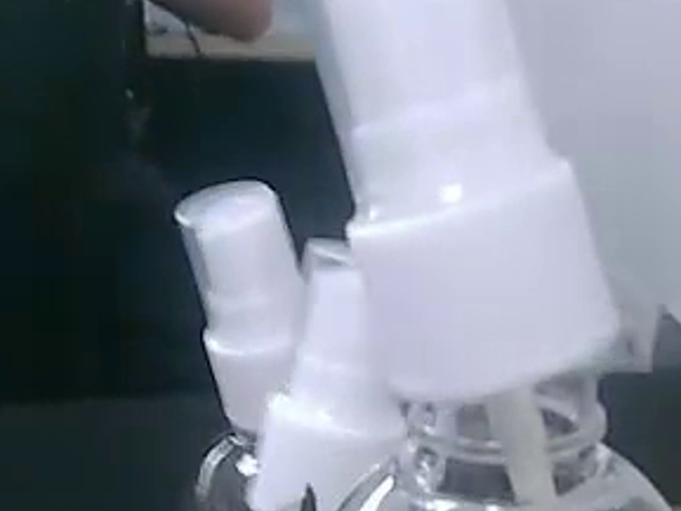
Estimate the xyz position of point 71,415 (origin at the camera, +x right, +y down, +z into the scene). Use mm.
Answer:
(-108, 65, 442)

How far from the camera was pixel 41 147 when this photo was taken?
0.70m

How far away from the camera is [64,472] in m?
0.40

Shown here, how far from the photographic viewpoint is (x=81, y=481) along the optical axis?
39.4 cm

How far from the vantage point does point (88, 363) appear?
0.76 m

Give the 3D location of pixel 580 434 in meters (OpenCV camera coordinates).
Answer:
(0.025, 0.018, 0.107)

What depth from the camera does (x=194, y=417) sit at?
44.3 cm

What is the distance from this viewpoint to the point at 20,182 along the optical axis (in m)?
0.70

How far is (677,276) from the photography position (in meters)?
1.50

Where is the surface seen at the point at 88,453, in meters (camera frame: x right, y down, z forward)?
(-0.095, 0.075, 0.413)

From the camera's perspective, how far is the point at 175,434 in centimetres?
42.9

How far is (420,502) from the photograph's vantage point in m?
0.11
